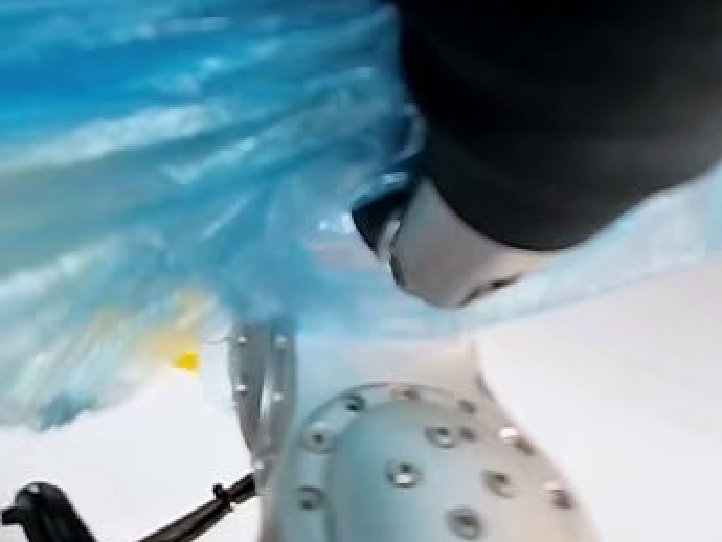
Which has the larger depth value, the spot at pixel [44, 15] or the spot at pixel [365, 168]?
the spot at pixel [365, 168]
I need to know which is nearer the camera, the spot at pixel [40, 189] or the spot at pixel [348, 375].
the spot at pixel [40, 189]
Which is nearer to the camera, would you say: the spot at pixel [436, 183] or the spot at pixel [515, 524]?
the spot at pixel [436, 183]
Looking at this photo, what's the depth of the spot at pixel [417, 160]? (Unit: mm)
around 110 millimetres
